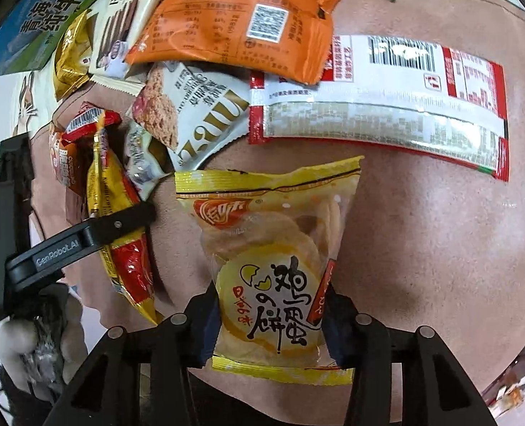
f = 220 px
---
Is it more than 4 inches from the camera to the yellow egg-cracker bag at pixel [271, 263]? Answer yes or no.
No
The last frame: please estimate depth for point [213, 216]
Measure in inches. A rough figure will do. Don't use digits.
Three inches
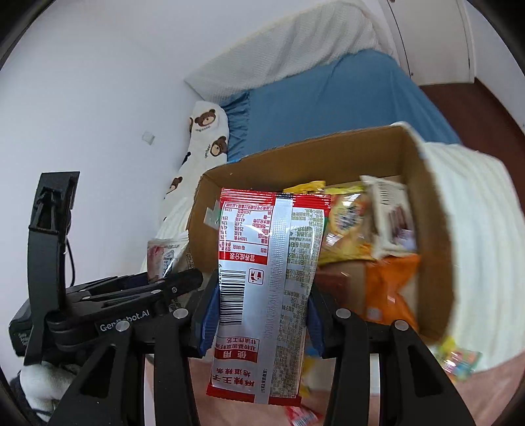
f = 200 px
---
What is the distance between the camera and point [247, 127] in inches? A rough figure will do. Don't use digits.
Forty-four inches
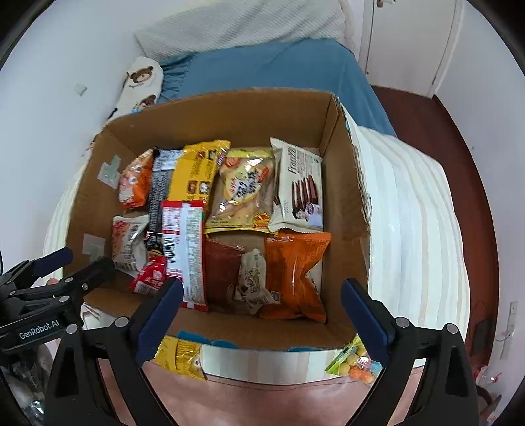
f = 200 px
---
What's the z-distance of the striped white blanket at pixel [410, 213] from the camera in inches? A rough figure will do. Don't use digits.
Eight inches
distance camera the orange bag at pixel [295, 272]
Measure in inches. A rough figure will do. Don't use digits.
Eight inches
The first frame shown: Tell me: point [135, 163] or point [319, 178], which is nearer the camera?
Point [319, 178]
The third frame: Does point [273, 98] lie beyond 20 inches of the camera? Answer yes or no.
No
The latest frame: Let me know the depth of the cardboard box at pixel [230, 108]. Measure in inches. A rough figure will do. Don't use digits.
Eight inches
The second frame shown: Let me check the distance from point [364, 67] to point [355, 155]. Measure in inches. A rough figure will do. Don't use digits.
Thirty-nine inches
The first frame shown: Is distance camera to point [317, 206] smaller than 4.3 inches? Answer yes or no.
Yes
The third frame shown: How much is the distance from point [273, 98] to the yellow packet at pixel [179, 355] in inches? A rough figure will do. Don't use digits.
Thirteen inches
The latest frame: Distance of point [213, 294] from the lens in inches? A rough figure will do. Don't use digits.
Nine inches
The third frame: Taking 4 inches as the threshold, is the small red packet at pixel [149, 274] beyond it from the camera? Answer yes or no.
Yes
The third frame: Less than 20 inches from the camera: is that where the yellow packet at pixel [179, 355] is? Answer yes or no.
Yes
